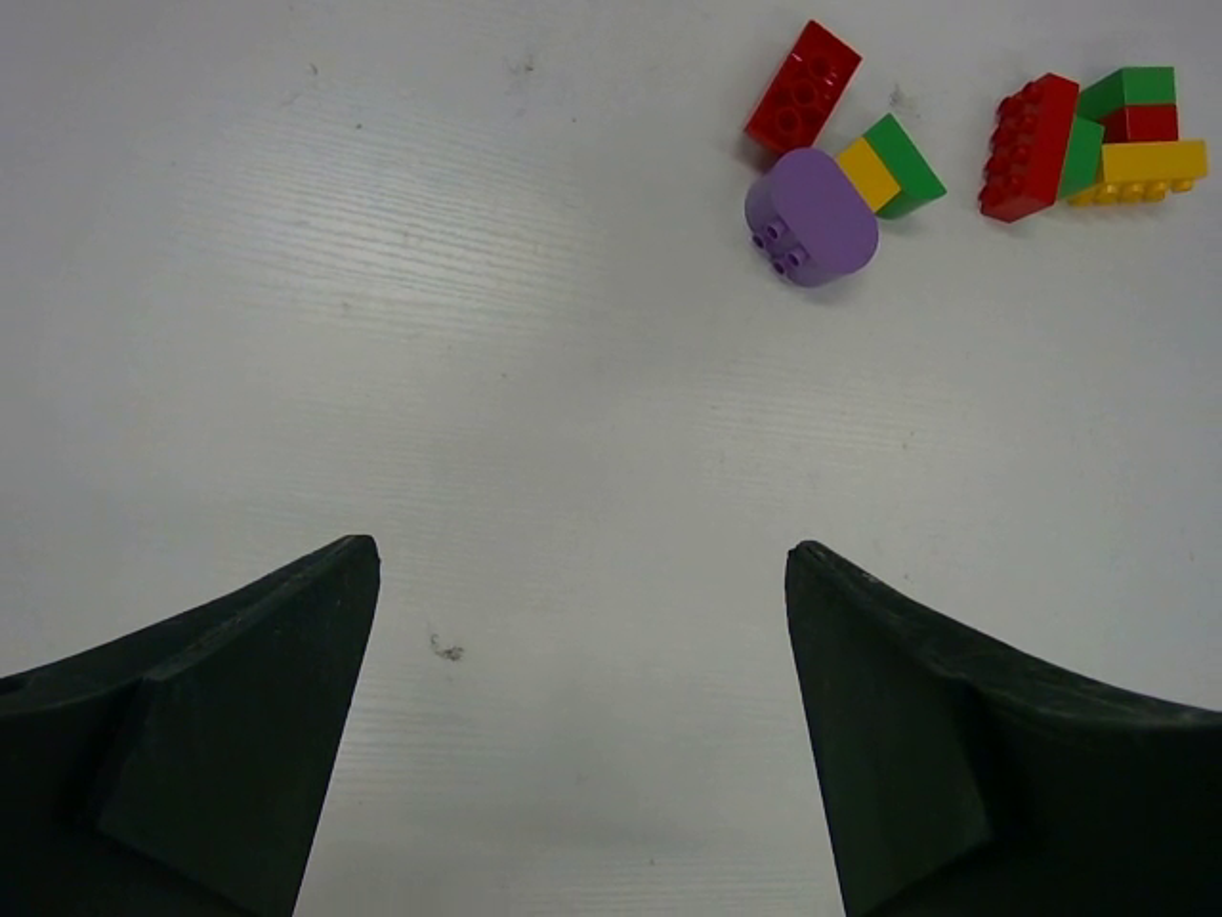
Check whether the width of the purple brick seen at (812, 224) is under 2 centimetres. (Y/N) N
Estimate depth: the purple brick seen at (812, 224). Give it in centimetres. 33.8 centimetres
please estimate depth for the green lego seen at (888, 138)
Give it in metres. 0.346 metres
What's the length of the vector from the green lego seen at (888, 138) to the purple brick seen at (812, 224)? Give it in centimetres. 5.9 centimetres
